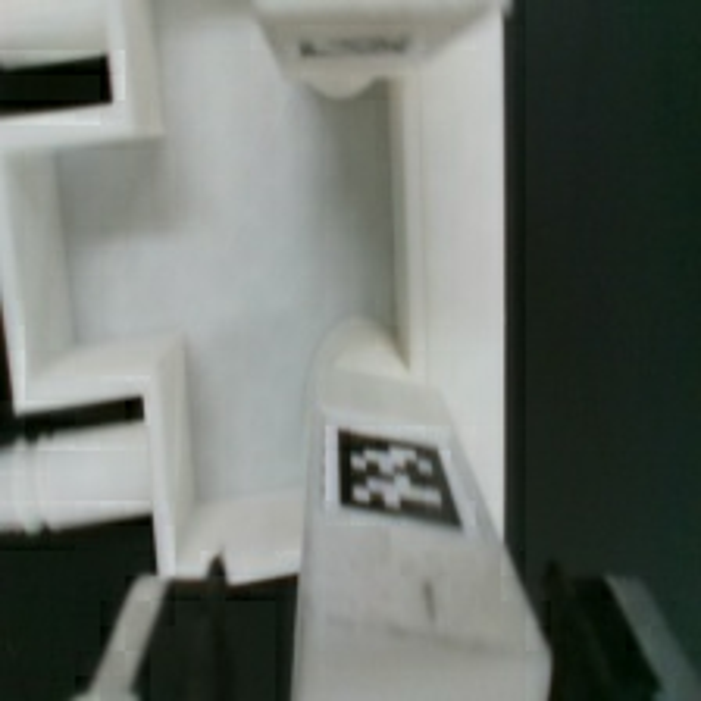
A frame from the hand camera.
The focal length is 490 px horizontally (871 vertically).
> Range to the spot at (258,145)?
14.4 cm
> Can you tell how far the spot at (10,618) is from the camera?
15.6 cm
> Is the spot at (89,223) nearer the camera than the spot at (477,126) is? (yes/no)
No
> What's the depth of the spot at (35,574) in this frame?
15.5 cm
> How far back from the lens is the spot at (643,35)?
15.1 cm
